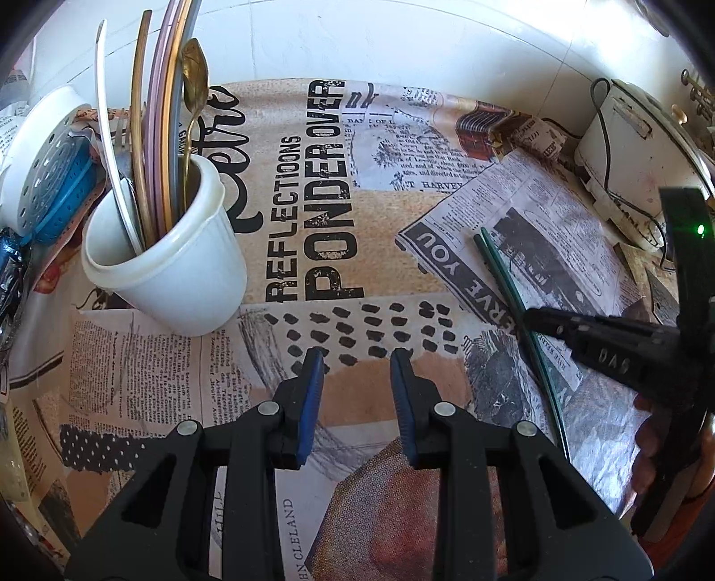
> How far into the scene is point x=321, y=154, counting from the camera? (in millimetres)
268 mm
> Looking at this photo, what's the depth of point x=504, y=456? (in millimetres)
63 mm
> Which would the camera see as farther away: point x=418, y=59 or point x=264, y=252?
Point x=418, y=59
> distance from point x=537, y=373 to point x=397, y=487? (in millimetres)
136 mm
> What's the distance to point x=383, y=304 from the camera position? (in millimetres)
195 mm
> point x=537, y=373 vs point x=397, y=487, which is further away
Point x=537, y=373
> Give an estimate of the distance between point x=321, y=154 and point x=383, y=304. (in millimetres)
179 mm
